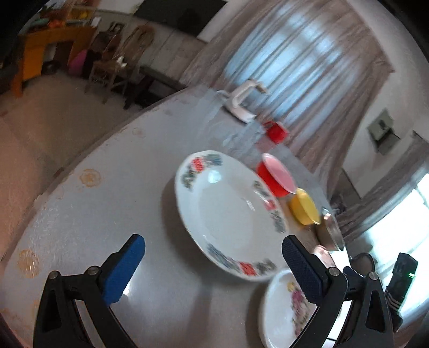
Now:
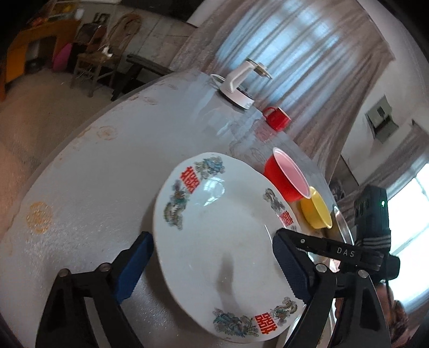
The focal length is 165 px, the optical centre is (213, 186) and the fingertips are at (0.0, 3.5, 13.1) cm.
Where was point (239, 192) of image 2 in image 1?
[234, 181]
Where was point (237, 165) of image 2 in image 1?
[232, 162]
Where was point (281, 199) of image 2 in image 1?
[267, 190]
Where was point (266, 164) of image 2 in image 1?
[258, 166]
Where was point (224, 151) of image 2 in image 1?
[223, 152]
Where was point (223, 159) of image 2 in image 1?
[222, 156]
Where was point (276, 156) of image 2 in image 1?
[267, 159]
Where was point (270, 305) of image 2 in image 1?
[252, 259]
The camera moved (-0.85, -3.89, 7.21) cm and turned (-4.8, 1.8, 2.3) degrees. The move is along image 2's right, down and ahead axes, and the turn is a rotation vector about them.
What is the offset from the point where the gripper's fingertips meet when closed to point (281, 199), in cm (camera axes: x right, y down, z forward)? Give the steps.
Match in image 1: (267, 190)
Lens distortion: small
With the camera's turn undone = (267, 190) rotated by (4.8, -1.8, -2.3) degrees = (261, 174)
Shift in y = 174 - 199 = -25 px
Pixels from centre = 174 - 186 = -12 px
Depth = (focal length * move down - pixels from centre * move ahead) / shift = (165 * (-3.89) - (-12) * 7.21) / (-25) = (-641.85 - (-86.52)) / (-25) = -555.33 / (-25) = 22.2 cm
Right of the camera: about 9.7 cm
Down from the camera: about 1.8 cm
Offset = (right, down, depth) - fingertips = (9.7, 1.8, 22.2) - (0.0, 3.5, 13.1) = (9.7, -1.7, 9.1) cm
If I closed now, would that point be between the fingertips? no
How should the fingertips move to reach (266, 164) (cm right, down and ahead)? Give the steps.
Match in image 1: (258, 166)
Lens distortion: small
With the camera's turn undone = (258, 166) rotated by (4.8, -1.8, -2.3) degrees = (252, 150)
Shift in x = 252 - 266 = -14 px
Pixels from centre = 252 - 213 = 39 px
Depth = (focal length * move right - pixels from centre * move ahead) / shift = (165 * (-0.85) - 39 * 7.21) / (-14) = (-140.25 - 281.19) / (-14) = -421.44 / (-14) = 30.1 cm
Right of the camera: about 10.1 cm
Down from the camera: about -4.2 cm
Offset = (right, down, depth) - fingertips = (10.1, -4.2, 30.1) - (0.0, 3.5, 13.1) = (10.1, -7.7, 17.0) cm
If I closed now, would that point be between the fingertips? no
